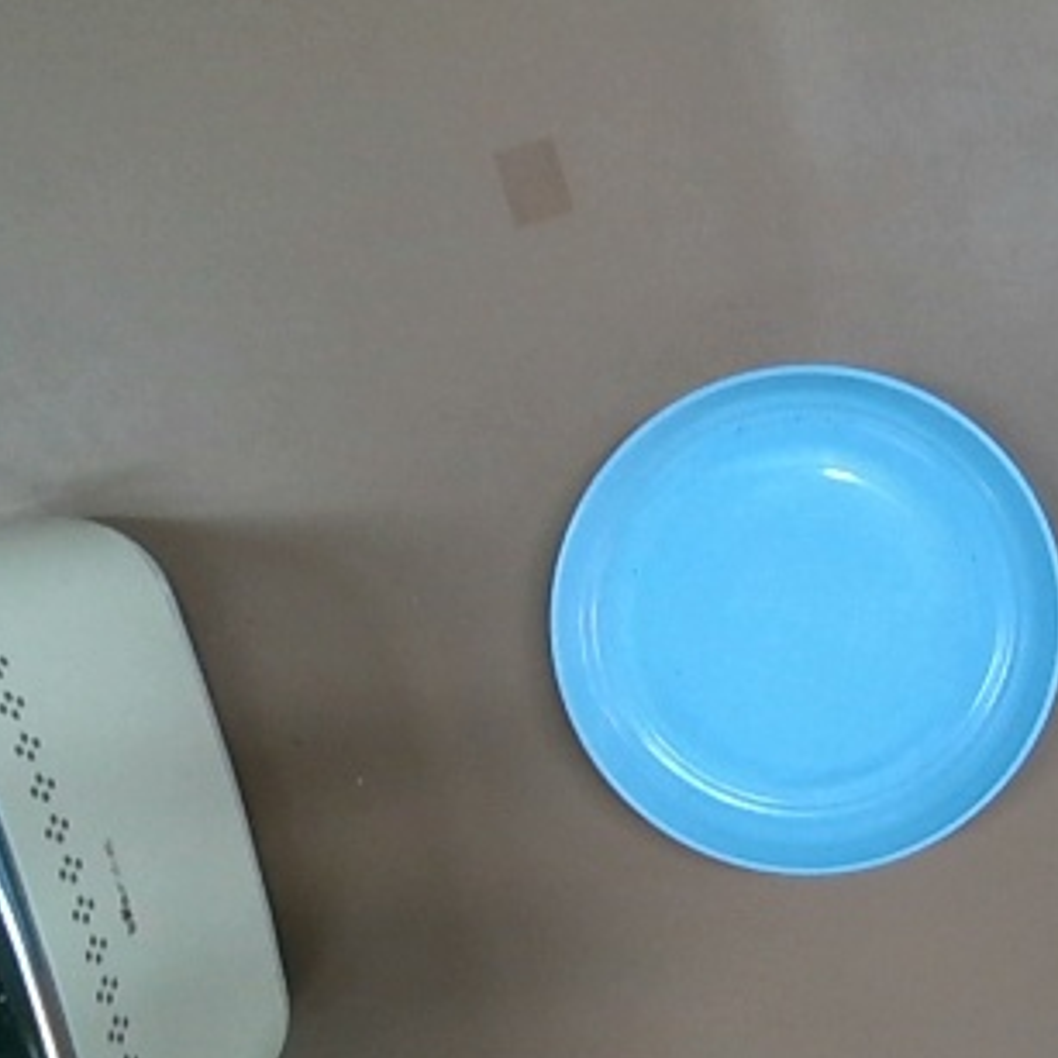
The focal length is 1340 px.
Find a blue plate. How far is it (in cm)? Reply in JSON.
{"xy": [808, 615], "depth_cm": 53.1}
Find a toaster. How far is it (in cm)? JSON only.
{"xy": [18, 808], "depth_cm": 38.7}
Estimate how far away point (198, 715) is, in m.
0.513
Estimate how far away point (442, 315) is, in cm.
52.6
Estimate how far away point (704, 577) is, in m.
0.529
